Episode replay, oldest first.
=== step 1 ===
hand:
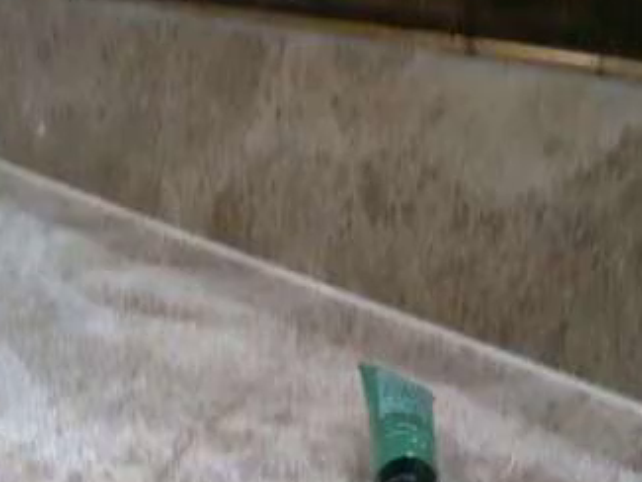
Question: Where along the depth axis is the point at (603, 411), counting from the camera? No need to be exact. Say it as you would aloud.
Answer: Thirty-two centimetres.

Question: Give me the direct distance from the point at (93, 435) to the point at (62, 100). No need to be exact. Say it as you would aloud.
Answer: Thirty-four centimetres.

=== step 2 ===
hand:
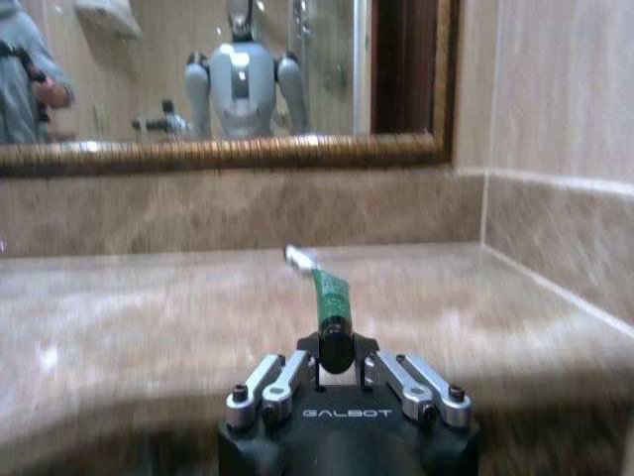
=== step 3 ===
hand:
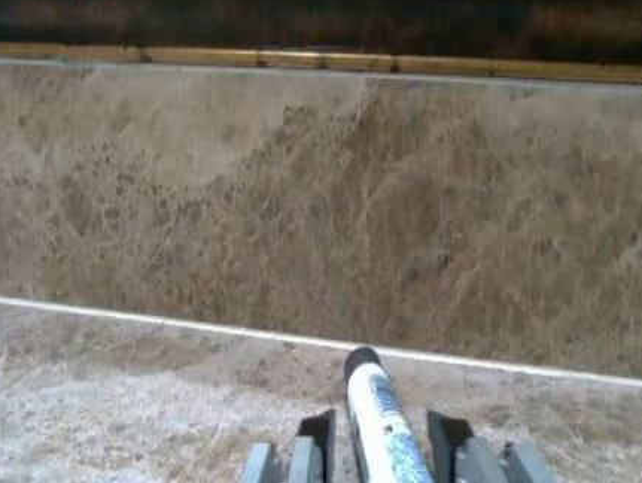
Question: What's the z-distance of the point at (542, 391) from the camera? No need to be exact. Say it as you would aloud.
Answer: Twenty-six centimetres.

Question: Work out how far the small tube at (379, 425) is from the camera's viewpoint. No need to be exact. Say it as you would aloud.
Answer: Twenty centimetres.

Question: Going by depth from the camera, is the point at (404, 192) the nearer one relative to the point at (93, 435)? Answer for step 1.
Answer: No.

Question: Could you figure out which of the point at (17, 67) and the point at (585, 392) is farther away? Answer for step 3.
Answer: The point at (17, 67).

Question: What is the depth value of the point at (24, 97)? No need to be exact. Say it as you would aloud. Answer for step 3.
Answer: Thirty-two centimetres.

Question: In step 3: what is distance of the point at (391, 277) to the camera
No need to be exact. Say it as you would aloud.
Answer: Twenty-eight centimetres.

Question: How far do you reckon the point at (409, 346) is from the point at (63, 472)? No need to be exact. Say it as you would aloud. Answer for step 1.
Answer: Nineteen centimetres.

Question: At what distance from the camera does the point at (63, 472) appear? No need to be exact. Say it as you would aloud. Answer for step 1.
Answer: Twenty-eight centimetres.

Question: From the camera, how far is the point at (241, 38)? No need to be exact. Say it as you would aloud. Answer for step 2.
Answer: Ninety-nine centimetres.

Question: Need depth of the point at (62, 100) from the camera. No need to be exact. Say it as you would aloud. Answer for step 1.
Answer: Fifty-seven centimetres.

